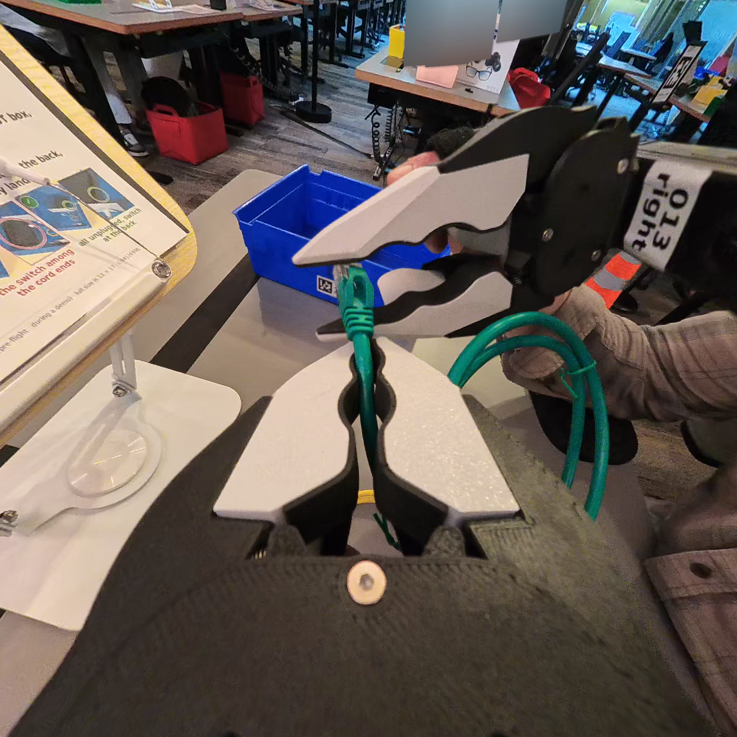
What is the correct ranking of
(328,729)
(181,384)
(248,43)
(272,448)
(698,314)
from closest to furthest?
1. (328,729)
2. (272,448)
3. (181,384)
4. (698,314)
5. (248,43)

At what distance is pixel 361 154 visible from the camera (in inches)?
110.77

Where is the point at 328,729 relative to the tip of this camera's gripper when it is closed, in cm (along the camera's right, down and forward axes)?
(-0.5, 5.3, -10.6)

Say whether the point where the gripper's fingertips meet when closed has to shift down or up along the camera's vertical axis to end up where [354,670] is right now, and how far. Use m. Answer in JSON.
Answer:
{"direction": "down", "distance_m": 0.050}

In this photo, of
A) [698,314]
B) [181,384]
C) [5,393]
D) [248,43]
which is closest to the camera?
[5,393]

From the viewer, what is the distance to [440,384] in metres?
0.098

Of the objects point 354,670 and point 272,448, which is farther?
point 272,448

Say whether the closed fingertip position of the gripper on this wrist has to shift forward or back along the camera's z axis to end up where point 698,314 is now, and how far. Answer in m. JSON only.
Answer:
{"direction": "forward", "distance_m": 1.776}

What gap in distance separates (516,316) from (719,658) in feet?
1.187

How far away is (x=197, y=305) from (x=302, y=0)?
428.8 cm

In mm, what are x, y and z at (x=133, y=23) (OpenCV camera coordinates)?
(-1092, -1603, 1439)

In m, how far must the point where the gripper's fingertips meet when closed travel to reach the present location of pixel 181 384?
0.309

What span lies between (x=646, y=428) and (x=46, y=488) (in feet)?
6.319

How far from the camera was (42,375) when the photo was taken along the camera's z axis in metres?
0.161

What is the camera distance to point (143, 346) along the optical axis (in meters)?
0.387

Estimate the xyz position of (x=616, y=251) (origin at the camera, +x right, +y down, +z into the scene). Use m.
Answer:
(1.981, -0.934, 2.472)

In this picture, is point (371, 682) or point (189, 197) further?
point (189, 197)

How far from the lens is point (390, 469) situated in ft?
0.235

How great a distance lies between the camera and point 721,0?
4065 millimetres

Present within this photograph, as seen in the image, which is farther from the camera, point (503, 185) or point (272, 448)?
point (503, 185)

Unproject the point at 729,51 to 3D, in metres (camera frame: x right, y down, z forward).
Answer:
(4.362, -3.829, 3.732)

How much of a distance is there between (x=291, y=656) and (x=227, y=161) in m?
2.971

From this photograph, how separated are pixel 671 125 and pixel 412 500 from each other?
597.8 cm

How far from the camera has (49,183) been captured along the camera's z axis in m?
0.185

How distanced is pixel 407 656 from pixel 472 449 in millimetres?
45

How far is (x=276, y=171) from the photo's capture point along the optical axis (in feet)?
7.658

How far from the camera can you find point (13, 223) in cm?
17.9
